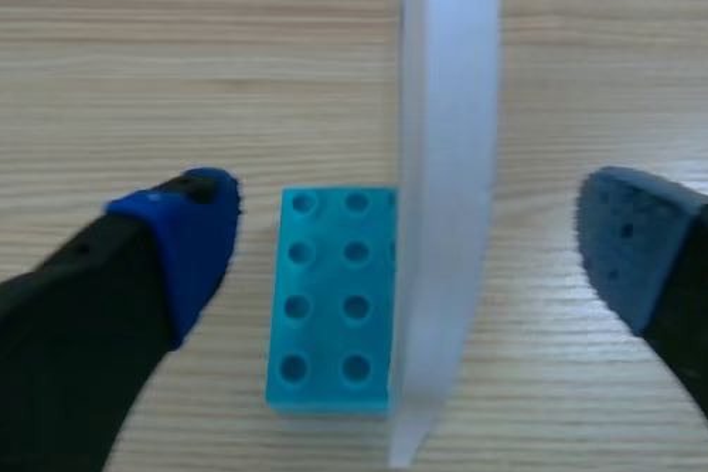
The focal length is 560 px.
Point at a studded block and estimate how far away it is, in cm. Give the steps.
Location: (334, 302)
Edges: (326, 411), (340, 188)
Size in pixels = √((340 − 326)² + (411 − 188)²) = 223 px
True size ≈ 5.9 cm
Distance = focal length × true size / size in pixels = 560 × 5.9 / 223 = 14.8 cm
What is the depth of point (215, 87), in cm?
22.4
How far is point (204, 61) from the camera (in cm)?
23.0
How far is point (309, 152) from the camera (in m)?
0.209
